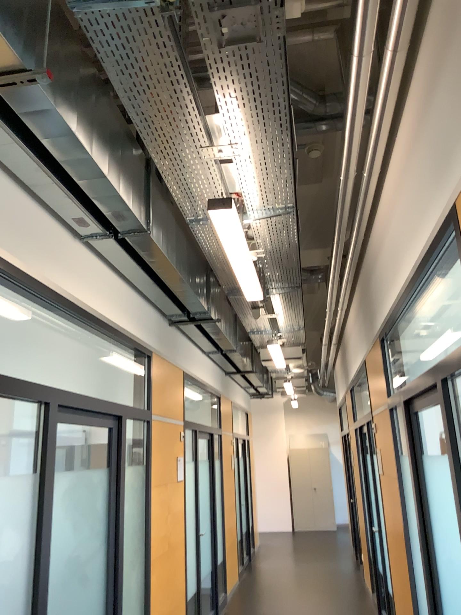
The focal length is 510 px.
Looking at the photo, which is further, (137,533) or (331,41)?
(137,533)

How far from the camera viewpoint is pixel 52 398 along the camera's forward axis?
2.50 meters

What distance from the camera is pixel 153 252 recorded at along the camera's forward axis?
3264 mm

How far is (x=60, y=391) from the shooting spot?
2.55 meters

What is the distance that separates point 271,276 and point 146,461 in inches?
70.7

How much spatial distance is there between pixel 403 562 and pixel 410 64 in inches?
134

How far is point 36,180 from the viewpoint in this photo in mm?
2439

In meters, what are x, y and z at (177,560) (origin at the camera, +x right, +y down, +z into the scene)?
(-0.44, 2.17, 4.29)

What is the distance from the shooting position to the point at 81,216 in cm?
273

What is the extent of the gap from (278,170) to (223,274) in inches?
70.4

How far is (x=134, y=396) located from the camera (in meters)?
4.09

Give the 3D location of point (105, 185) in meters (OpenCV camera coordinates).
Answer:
(-0.58, -0.54, 2.38)

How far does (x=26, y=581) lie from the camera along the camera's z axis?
7.34ft

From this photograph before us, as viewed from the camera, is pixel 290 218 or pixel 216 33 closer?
pixel 216 33

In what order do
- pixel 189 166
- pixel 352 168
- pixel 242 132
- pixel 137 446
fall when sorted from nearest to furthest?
1. pixel 242 132
2. pixel 189 166
3. pixel 352 168
4. pixel 137 446

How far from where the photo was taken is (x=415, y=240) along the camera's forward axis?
244 cm

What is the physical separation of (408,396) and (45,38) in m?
2.37

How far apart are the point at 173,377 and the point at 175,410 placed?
31 cm

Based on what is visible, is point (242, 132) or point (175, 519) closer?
point (242, 132)

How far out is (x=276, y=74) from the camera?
6.74ft

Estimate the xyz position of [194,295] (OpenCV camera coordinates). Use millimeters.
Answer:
(-333, -52, 4852)

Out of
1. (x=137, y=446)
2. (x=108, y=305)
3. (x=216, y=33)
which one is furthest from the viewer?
(x=137, y=446)

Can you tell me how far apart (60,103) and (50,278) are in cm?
98
